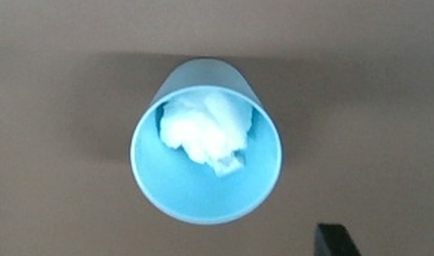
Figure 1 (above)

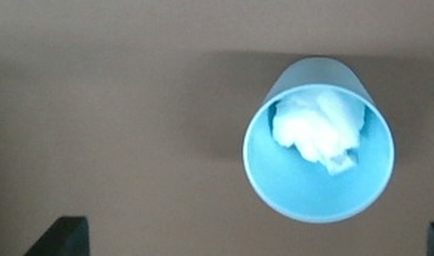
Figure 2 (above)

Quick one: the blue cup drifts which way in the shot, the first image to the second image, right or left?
right
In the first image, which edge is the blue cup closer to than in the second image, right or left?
left
